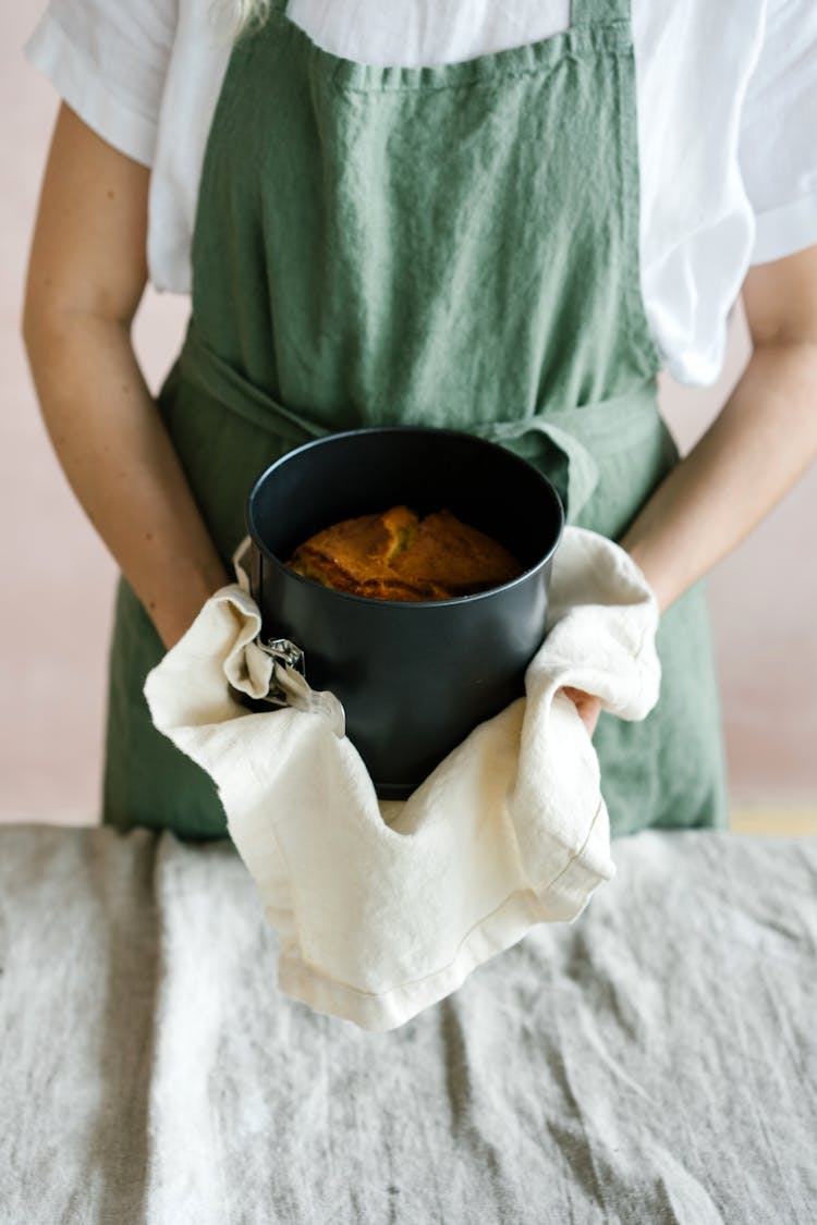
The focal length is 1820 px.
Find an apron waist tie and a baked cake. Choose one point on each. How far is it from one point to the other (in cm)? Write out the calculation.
Apron waist tie: pixel (550, 425), depth: about 117.4 cm
Baked cake: pixel (405, 558), depth: about 100.2 cm
Offset in the image plane: about 13.0 cm
Depth offset = 117.4 - 100.2 = 17.2 cm
Distance = sqrt(offset in the image plane^2 + depth offset^2) = sqrt(13.0^2 + 17.2^2) = 21.6 cm
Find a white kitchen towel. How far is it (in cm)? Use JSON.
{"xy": [435, 843], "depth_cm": 95.8}
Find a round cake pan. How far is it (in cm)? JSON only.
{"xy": [390, 639], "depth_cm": 91.9}
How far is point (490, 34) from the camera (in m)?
1.061
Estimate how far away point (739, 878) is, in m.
1.232
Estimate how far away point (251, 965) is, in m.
1.147
